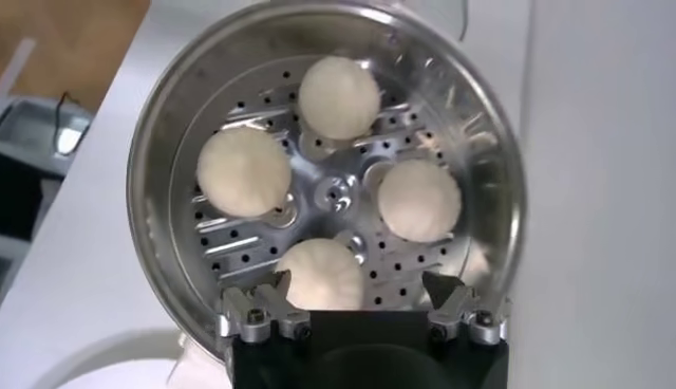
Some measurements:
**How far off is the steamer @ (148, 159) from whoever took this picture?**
239 mm or so.

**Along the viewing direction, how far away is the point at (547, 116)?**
Close to 518 mm.

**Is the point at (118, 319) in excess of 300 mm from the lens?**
Yep.

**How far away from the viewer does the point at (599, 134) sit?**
471 mm from the camera.

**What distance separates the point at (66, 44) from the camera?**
It's roughly 1181 mm from the lens.

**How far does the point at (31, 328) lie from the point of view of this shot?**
Maybe 373 mm.

